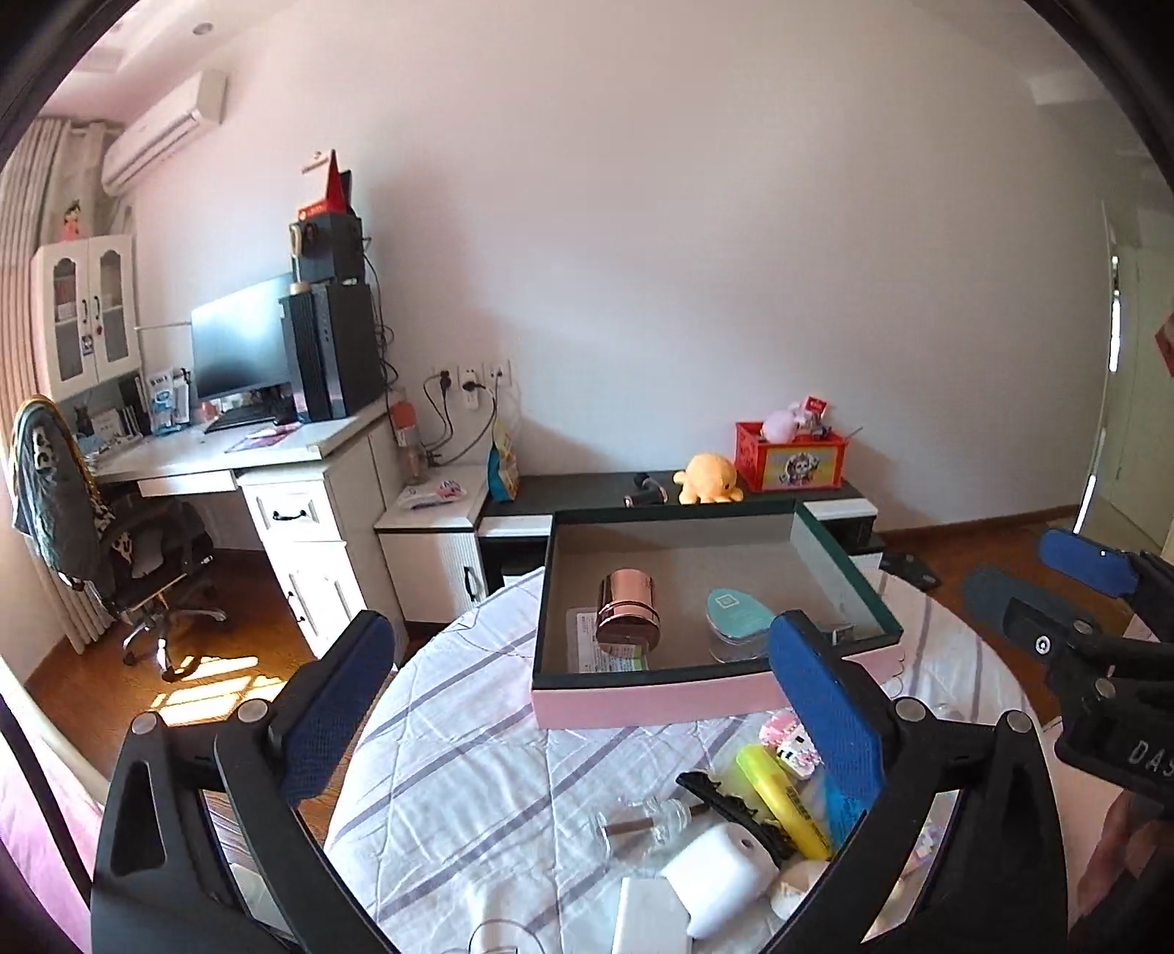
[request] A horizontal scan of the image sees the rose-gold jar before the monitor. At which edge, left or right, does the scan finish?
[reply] Left.
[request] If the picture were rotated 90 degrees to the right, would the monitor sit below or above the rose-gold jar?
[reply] Above.
